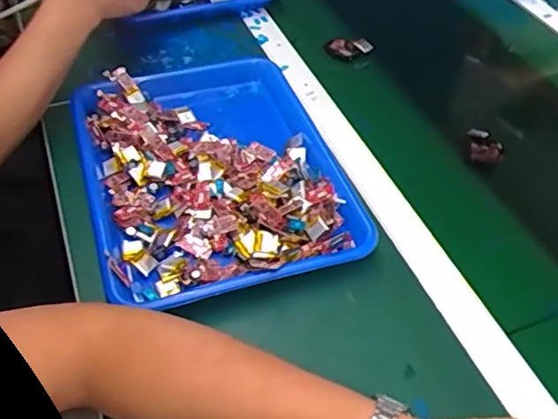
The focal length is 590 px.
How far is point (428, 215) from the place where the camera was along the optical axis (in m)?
0.619

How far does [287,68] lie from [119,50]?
0.736ft

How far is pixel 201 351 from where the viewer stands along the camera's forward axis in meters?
0.402

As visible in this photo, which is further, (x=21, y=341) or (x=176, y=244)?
(x=176, y=244)

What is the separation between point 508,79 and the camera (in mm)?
1216

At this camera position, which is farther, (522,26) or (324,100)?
(522,26)

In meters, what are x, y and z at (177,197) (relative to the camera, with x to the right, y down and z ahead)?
(-0.099, -0.012, 0.578)

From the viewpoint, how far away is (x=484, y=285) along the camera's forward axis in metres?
0.572

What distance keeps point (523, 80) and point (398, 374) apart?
90.8 cm

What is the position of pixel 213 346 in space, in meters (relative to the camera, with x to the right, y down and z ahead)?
(-0.045, 0.094, 0.407)

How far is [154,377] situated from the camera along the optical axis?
15.69 inches

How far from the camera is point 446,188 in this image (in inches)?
24.24

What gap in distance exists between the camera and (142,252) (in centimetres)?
53.4

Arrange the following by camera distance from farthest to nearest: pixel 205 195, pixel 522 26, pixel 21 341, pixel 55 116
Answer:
1. pixel 522 26
2. pixel 55 116
3. pixel 205 195
4. pixel 21 341

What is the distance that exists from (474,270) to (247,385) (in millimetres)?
285

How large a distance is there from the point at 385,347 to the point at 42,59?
1.404ft

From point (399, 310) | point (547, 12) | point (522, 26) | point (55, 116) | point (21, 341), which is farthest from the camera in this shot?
point (522, 26)

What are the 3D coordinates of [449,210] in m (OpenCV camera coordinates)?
(0.175, 0.001, 0.608)

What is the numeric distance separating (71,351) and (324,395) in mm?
172

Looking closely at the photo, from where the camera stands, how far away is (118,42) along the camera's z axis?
78.4 cm

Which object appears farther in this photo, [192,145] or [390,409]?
[192,145]

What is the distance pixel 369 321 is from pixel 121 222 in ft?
0.818

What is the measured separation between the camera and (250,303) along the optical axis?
506 mm
